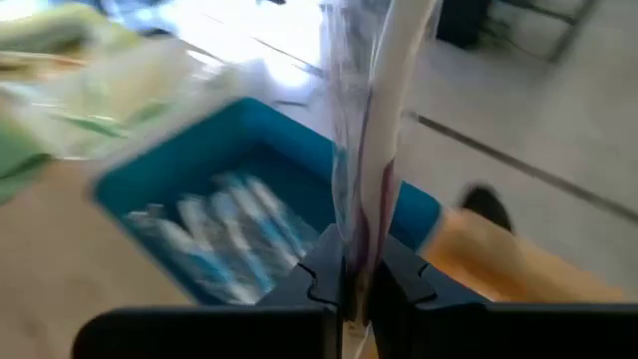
What's the straight distance from the spot at (229, 132) over to the toothbrush at (371, 119)? Roughly is fine. Say it as you would aloud. Answer: thirty-three centimetres
Could you estimate how far the spot at (229, 132) is from the camera? Roughly is fine. Say it as you would aloud. Answer: thirty-seven centimetres
How far are the spot at (497, 75) and the spot at (37, 283) from each other? Roughly is fine. Say it as you would aloud. Answer: two hundred sixty-one centimetres
Distance of the spot at (24, 247) relative to the spot at (545, 237)? Roughly is fine. Say it as you would aloud. Answer: one hundred sixty-five centimetres
distance from the spot at (109, 276) to the spot at (593, 29)? Roughly is fine. Say it as you would aloud. Answer: three hundred eighty-seven centimetres
